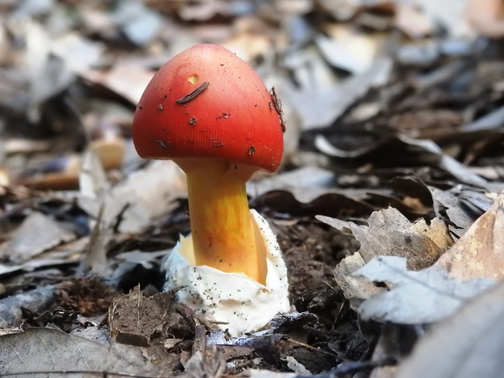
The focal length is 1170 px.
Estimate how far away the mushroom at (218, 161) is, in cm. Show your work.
Opposite edges: (224, 47), (233, 336)
Actual size ≈ 10.4 cm
Size in pixels = √((233 − 224)² + (336 − 47)²) = 289 px
Distance = focal length × actual size / size in pixels = 1170 × 10.4 / 289 = 42.1 cm
